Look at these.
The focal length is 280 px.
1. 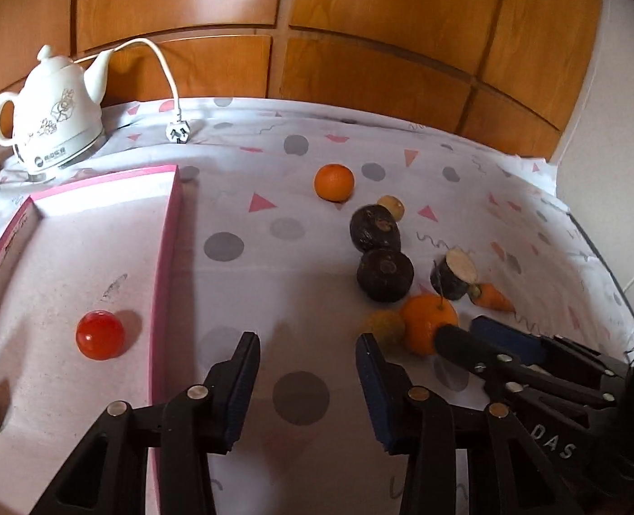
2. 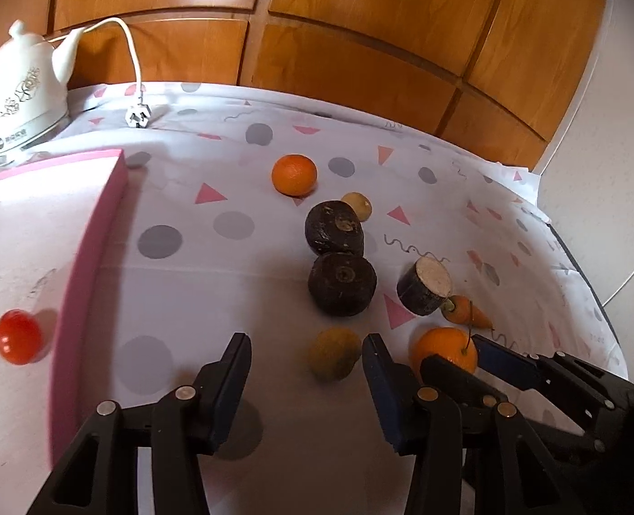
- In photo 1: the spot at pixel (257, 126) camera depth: 37.2 centimeters
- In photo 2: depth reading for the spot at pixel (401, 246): 24.2 centimeters
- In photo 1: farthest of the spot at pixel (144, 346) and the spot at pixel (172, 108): the spot at pixel (172, 108)
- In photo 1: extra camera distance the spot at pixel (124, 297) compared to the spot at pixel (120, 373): 3.5 centimeters
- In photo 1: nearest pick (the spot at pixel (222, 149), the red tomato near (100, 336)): the red tomato near (100, 336)
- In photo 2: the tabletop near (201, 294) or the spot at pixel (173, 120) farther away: the spot at pixel (173, 120)
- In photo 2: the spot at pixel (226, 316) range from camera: 14.3 centimeters
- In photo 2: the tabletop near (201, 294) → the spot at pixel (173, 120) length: 27.5 centimeters
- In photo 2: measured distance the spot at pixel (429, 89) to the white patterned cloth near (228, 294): 50.8 centimeters
